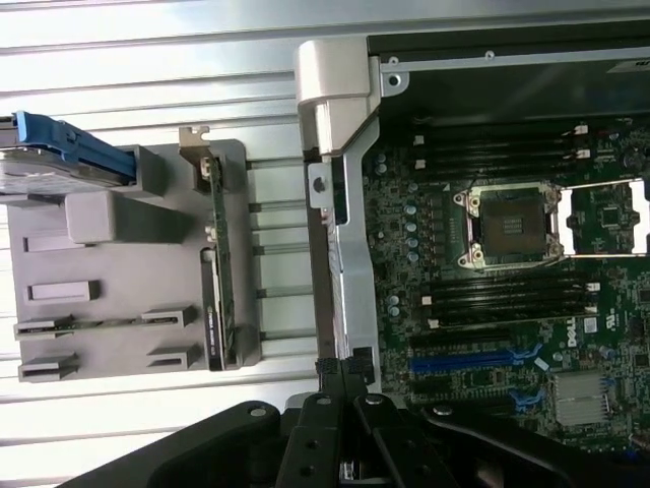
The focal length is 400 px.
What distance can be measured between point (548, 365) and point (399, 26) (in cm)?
33.9

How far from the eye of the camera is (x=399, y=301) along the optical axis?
0.353 m

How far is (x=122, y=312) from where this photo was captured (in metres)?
0.361

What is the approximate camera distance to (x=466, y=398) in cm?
35.7

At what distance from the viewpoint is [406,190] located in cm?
35.1

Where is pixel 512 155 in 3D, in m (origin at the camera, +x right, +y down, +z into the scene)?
(0.167, -0.083, 0.352)

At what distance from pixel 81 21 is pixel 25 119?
0.758 ft

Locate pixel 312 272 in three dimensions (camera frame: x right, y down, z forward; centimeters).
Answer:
(-1.0, 2.1, 35.5)

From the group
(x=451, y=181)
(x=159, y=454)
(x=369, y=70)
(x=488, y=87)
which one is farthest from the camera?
(x=451, y=181)

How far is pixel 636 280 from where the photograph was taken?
0.359m

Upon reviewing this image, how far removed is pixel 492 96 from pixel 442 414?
0.816 feet

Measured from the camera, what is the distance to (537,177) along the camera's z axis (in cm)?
35.2

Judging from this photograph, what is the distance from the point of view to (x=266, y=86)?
14.52 inches

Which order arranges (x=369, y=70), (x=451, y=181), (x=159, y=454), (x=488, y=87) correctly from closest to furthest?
(x=159, y=454), (x=369, y=70), (x=488, y=87), (x=451, y=181)

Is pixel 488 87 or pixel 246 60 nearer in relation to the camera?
pixel 488 87

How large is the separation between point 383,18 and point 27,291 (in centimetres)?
40.4

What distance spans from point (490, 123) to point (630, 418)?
29.7cm

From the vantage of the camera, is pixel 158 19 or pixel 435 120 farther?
pixel 158 19

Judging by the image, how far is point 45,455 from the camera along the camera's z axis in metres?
0.370

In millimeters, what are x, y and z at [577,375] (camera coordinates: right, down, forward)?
(227, 113, 354)

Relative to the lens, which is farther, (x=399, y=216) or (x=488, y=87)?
(x=399, y=216)

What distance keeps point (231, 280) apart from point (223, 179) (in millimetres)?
84

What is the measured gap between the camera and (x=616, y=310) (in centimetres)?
35.9
